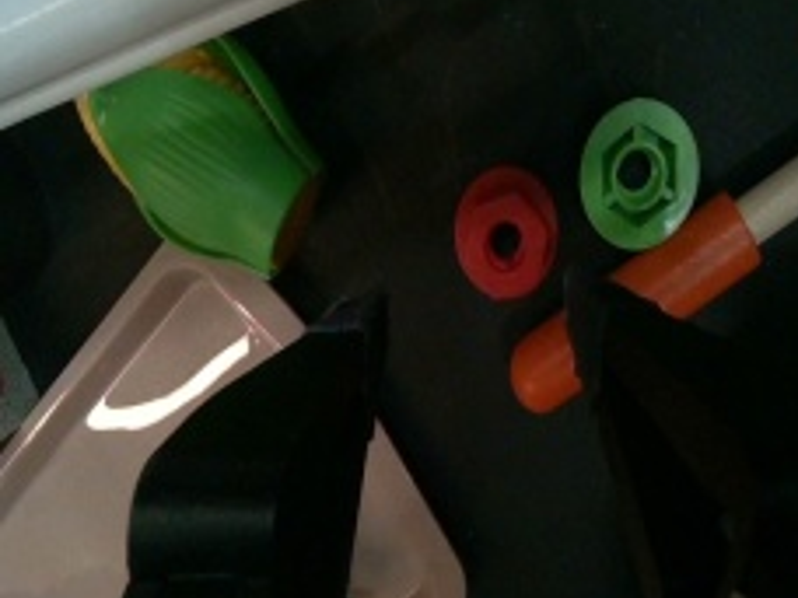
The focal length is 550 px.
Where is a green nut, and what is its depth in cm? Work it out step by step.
Location: (642, 159)
Opposite edges: (579, 174), (698, 174)
Size in the image = 698 - 579 = 119 px
Real size ≈ 3.4 cm
Distance = focal length · real size / size in the image = 550 · 3.4 / 119 = 15.7 cm
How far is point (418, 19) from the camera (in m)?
0.176
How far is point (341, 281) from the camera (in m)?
0.197
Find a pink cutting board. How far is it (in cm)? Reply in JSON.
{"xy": [89, 519], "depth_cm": 23.1}
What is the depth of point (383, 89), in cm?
18.2
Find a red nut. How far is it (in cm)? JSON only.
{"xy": [505, 236], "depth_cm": 18.4}
